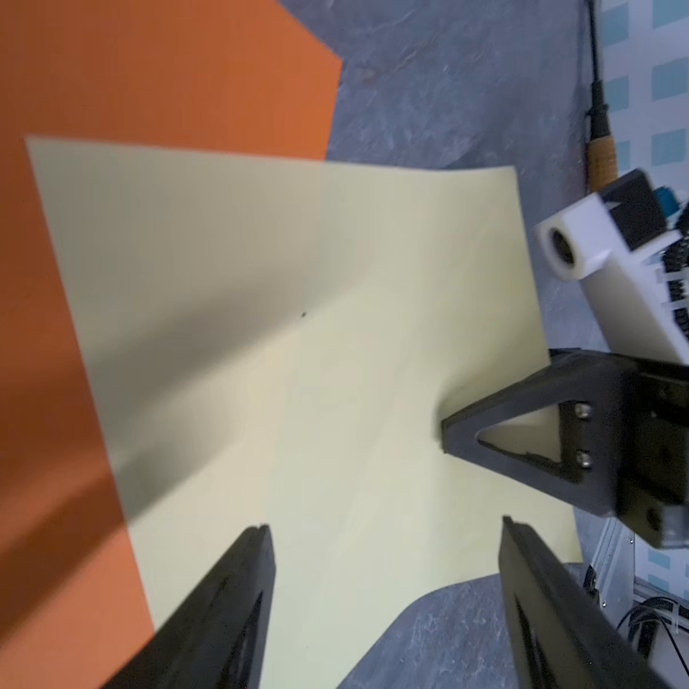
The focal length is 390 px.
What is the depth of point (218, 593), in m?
0.072
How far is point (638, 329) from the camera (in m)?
0.192
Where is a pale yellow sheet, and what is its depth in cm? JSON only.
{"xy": [301, 305], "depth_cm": 13.1}
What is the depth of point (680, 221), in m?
0.186
